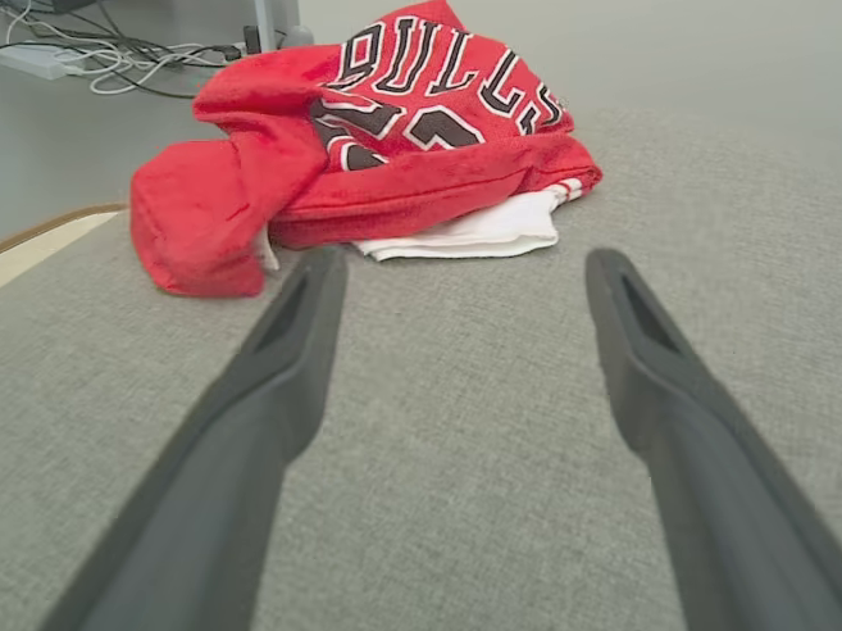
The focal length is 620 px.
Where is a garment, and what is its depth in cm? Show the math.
Location: (399, 127)
Edges: (131, 212), (544, 85)
Size in pixels = √((544 − 131)² + (212 − 85)²) = 432 px
Physical size ≈ 21.9 cm
Distance from the camera = focal length × physical size ÷ size in pixels = 620 × 21.9 ÷ 432 = 31.4 cm
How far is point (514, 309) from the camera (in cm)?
25.9
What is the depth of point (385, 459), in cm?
20.5
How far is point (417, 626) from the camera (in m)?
0.168
